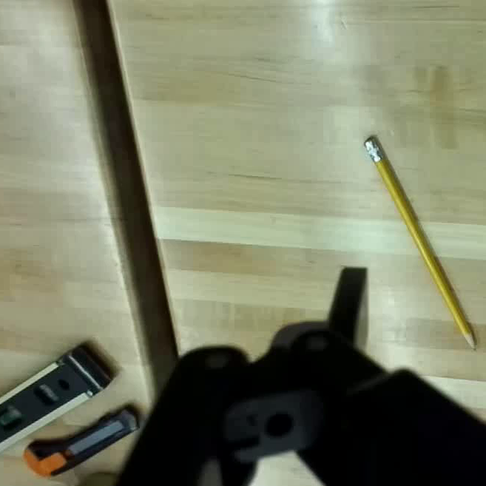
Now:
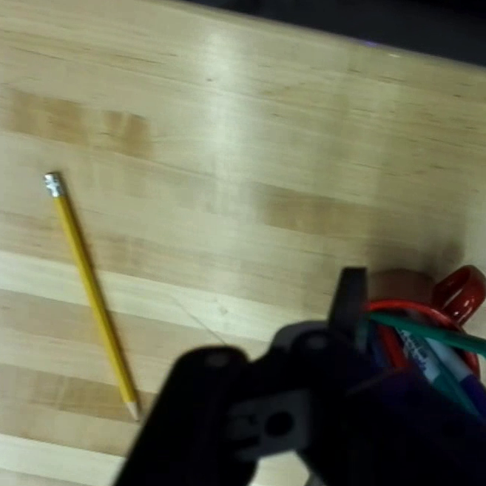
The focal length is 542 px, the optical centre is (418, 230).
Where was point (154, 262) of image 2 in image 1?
[473, 207]
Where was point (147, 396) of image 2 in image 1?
[480, 328]
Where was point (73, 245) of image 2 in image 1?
[398, 203]
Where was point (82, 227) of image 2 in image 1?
[402, 185]
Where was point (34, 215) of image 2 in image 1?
[359, 181]
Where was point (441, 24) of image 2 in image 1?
out of view
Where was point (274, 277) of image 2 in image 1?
out of view
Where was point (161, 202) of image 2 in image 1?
[474, 149]
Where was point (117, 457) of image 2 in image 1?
[456, 379]
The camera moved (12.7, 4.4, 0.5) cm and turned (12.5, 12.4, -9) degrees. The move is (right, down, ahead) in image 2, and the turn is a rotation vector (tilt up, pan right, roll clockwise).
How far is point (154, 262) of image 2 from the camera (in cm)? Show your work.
Match in image 1: (473, 207)
Lens distortion: small
Corrected for the turn = (473, 207) rotated by (-12.5, -12.4, 9) degrees = (349, 326)
Parallax in x = 349 - 154 = 195 px
Pixels from centre = 349 - 418 = -69 px
Depth = (focal length · move right - pixels from centre · move ahead) / parallax = (542 · 12.7 - (-69) · 0.5) / 195 = (6883.4 - (-34.5)) / 195 = 6917.9 / 195 = 35.5 cm
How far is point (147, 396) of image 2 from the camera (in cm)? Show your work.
Match in image 1: (480, 328)
Lens distortion: small
Corrected for the turn = (480, 328) rotated by (-12.5, -12.4, 9) degrees = (335, 457)
Parallax in x = 335 - 147 = 188 px
Pixels from centre = 335 - 418 = -83 px
Depth = (focal length · move right - pixels from centre · move ahead) / parallax = (542 · 12.7 - (-83) · 0.5) / 188 = (6883.4 - (-41.5)) / 188 = 6924.9 / 188 = 36.8 cm
